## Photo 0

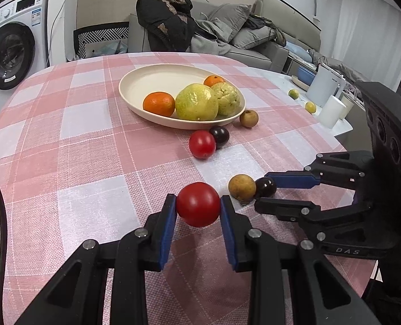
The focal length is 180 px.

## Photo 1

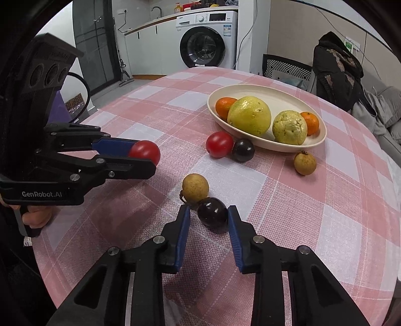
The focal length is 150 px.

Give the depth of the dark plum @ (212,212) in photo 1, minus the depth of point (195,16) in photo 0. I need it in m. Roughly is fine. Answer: -1.16 m
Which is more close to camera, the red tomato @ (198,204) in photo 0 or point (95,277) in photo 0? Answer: point (95,277) in photo 0
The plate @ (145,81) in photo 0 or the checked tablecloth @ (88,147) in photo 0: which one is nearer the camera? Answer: the checked tablecloth
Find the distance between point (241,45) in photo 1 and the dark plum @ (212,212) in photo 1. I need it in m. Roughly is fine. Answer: 1.35 m
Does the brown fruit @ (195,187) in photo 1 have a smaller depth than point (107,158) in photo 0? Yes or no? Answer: yes
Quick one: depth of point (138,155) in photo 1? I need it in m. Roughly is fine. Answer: 0.13 m
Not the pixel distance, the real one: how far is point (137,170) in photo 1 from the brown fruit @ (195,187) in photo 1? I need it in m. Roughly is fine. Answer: 0.05 m
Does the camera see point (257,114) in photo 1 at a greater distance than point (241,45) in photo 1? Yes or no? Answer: no
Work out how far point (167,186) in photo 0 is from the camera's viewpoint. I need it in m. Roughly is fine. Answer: 0.16 m
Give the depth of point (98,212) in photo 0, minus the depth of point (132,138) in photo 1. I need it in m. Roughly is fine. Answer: -0.08 m
